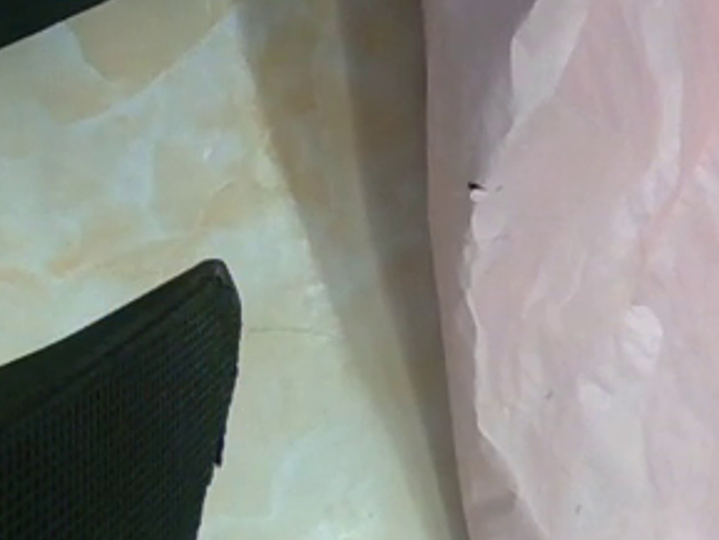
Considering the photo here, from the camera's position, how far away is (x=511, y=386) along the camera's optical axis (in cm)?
28.0

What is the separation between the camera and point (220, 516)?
0.278 meters

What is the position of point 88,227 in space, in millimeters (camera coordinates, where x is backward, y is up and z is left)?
(-240, 10, 55)

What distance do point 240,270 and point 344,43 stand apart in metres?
0.058

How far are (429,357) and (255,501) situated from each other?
0.182 ft

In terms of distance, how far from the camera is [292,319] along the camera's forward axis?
0.269 metres

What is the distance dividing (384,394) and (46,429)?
193mm

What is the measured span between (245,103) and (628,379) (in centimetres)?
14.0

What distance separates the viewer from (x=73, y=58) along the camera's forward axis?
0.227 meters

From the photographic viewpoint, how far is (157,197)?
24.5cm

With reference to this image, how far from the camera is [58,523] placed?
103 millimetres

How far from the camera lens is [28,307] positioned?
240 millimetres

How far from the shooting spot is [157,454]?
0.126 m

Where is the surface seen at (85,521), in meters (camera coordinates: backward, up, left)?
(-0.109, -0.023, 0.024)

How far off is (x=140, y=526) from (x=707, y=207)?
8.62 inches

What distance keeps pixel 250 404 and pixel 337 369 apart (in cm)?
2.3

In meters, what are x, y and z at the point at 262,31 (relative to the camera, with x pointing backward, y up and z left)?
(-0.242, 0.053, 0.021)

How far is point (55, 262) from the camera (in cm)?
24.0
